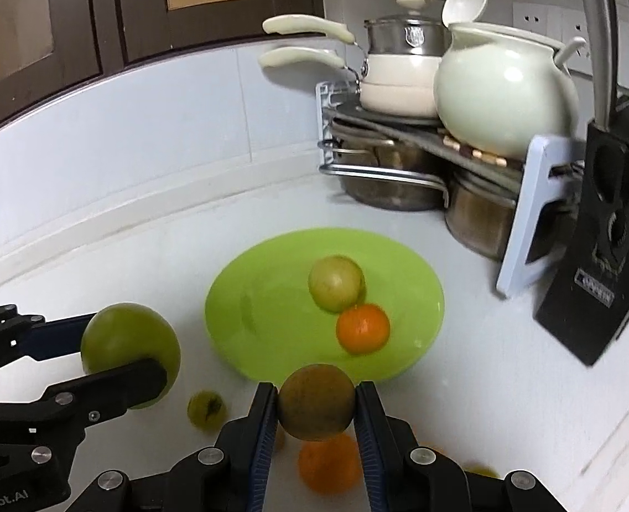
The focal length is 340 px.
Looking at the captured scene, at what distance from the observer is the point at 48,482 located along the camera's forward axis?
0.186 ft

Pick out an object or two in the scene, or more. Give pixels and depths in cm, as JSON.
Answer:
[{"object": "small brown fruit", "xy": [316, 402], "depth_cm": 10.0}, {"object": "green plate", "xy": [255, 300], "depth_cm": 32.6}, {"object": "green apple", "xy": [127, 344], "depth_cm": 12.1}]

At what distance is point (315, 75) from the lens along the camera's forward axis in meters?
0.521

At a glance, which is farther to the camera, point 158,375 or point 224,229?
point 224,229

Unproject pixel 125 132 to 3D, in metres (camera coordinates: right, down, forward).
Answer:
(-0.287, -0.198, 0.444)

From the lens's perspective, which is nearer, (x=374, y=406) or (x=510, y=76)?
(x=374, y=406)

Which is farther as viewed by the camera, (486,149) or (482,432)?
(486,149)

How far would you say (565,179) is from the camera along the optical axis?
249mm

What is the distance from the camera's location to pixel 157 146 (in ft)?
1.573

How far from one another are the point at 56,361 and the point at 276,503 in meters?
0.277

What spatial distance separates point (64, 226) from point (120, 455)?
423 millimetres

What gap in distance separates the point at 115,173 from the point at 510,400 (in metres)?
0.585

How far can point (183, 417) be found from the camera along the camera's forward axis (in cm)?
22.6

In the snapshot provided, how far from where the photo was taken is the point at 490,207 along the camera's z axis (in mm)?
336

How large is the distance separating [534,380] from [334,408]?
0.735 ft

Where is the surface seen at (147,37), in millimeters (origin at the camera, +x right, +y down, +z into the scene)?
(-269, -369, 430)

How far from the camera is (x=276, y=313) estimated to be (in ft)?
1.017

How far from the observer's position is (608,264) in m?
0.203
